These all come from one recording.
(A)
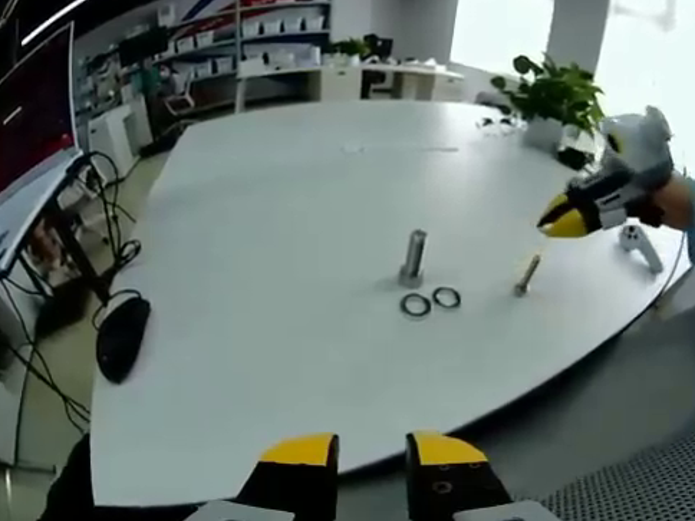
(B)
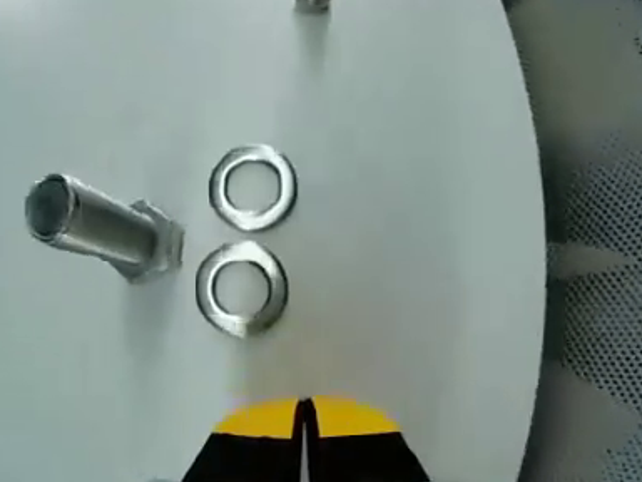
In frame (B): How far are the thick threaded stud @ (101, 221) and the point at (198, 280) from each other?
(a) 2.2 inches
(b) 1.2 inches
(a)
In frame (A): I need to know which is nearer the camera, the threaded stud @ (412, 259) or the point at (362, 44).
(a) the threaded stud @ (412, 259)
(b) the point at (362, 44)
(a)
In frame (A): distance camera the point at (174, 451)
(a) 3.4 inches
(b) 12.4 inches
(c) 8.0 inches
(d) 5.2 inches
(c)
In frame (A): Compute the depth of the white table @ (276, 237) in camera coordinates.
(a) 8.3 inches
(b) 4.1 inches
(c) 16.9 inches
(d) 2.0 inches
(c)
